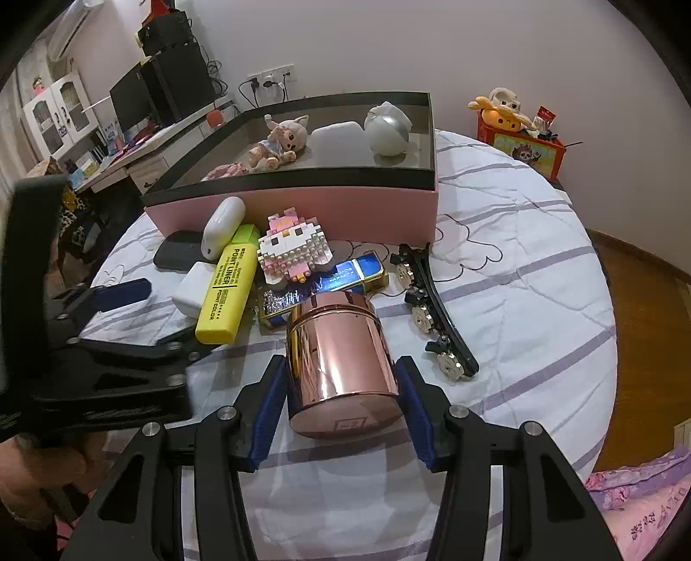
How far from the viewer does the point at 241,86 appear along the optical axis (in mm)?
930

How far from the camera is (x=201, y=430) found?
0.209 ft

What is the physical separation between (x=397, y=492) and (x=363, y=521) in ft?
0.070

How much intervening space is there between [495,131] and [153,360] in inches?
39.71

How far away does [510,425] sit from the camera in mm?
100

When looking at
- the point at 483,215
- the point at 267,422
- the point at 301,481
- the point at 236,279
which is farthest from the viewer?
the point at 483,215

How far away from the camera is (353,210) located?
0.168 m

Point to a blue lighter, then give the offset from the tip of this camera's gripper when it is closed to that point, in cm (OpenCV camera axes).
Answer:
(354, 272), offset (0.7, -5.1, 2.8)

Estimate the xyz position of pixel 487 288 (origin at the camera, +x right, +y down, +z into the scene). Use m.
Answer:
(0.092, -0.005, 0.148)

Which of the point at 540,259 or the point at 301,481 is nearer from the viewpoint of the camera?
the point at 301,481

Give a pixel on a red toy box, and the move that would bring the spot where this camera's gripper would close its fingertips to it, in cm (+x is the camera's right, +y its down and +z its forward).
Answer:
[518, 147], offset (61.7, -55.2, 53.0)

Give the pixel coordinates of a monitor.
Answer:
(143,99)

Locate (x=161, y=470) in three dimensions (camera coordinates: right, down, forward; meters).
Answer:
(-0.049, 0.048, 0.049)

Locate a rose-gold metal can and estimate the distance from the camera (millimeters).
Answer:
(341, 358), 96 millimeters

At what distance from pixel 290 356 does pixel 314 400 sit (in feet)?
0.086

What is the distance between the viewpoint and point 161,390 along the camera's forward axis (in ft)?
0.283

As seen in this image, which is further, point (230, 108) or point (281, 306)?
point (230, 108)

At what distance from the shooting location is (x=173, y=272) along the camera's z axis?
0.691ft

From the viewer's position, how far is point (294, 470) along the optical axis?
0.107 m

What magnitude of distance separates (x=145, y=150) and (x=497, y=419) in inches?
48.46

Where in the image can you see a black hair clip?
(428, 302)

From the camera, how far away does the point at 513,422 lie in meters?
0.101
